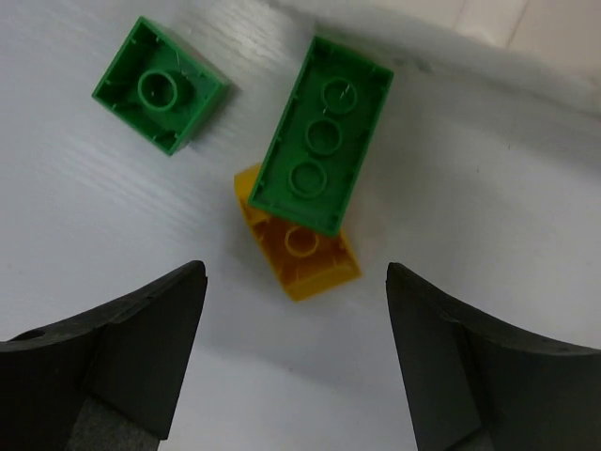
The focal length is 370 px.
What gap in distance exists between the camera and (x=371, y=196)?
15.7 centimetres

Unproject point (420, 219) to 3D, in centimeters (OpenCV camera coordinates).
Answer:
(4.9, -0.1, 16.1)

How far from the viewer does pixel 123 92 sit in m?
0.12

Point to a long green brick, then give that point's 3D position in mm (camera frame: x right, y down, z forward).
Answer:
[321,134], at (4, -30, 127)

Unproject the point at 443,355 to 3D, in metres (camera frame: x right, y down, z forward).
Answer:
(0.031, 0.030, 0.084)

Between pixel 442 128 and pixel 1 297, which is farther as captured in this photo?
pixel 1 297

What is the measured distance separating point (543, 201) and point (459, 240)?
1.52 inches

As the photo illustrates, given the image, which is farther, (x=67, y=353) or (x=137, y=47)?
(x=137, y=47)

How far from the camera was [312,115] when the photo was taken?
126mm

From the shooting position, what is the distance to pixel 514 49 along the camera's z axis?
5.22 inches

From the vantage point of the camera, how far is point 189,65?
0.12 metres

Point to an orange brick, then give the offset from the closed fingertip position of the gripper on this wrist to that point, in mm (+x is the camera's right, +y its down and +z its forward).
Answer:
(305,255), offset (5, -7, -6)

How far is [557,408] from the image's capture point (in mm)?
51

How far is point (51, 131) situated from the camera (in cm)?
14.5

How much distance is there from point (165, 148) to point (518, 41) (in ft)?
0.43

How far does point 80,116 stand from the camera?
14.4cm

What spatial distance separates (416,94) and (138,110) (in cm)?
10.3

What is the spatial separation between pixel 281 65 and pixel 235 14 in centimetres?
2.3

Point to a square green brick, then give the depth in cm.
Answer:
(161,85), 12.5 cm

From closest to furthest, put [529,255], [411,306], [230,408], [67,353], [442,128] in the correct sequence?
[67,353], [411,306], [442,128], [529,255], [230,408]
